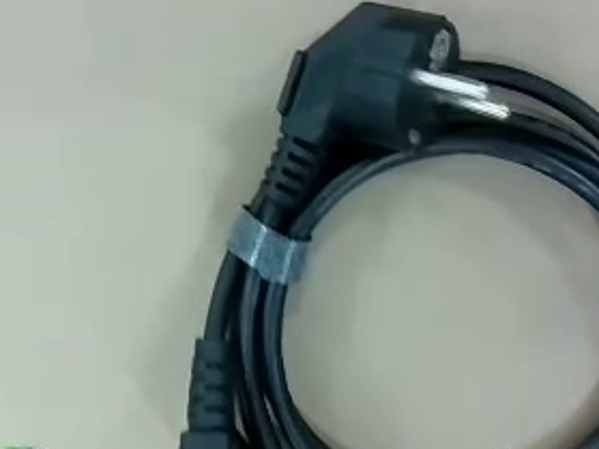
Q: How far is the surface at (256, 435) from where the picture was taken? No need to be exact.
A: Roughly 23 cm.
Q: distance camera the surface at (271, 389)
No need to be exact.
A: Roughly 23 cm.
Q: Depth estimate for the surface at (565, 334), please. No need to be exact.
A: Roughly 24 cm.
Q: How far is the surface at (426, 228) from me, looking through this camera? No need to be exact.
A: Roughly 23 cm.
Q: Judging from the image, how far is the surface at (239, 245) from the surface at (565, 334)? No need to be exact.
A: Roughly 11 cm.
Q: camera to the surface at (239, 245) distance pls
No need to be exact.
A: Roughly 22 cm.
